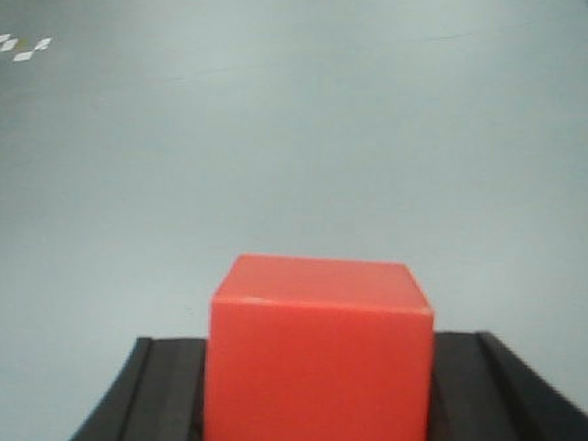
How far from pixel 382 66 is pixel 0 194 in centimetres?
114.5

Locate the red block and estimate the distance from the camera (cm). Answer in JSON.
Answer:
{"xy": [319, 397], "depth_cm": 11.0}

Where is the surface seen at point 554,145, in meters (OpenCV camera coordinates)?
(0.602, -0.175, 1.508)

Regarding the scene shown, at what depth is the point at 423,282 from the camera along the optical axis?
124.1 centimetres

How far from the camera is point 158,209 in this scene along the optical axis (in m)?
1.64

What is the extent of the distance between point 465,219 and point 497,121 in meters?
0.31

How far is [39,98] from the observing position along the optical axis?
223.4 cm

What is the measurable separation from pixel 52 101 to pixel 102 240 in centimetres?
81.2

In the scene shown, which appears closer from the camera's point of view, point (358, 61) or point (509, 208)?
point (509, 208)

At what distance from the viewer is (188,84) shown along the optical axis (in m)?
2.00

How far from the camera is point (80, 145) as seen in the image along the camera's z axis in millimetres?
1979

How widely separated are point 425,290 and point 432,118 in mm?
595

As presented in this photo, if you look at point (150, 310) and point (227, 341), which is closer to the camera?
point (227, 341)

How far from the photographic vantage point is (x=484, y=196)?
4.692 feet

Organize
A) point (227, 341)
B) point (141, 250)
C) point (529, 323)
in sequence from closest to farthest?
point (227, 341) → point (529, 323) → point (141, 250)

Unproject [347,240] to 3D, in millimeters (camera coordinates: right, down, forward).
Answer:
(118, 44, 1445)

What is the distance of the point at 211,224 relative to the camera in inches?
61.31

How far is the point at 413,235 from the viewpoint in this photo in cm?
140.1
